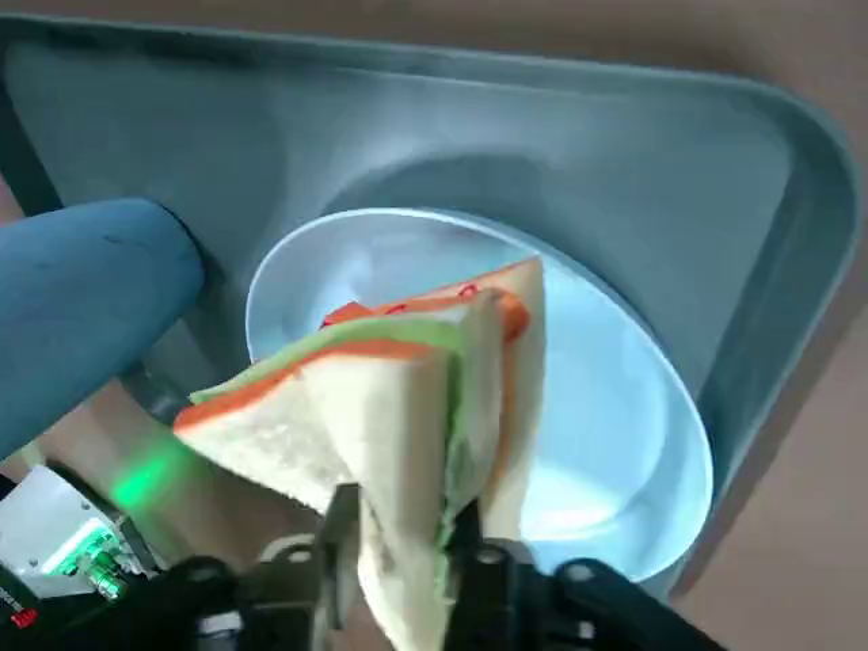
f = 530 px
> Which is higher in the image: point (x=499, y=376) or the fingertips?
point (x=499, y=376)
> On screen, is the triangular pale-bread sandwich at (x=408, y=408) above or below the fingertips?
above
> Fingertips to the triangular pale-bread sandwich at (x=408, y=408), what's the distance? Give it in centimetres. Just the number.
6.6
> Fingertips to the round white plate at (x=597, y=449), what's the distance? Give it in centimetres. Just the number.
7.7
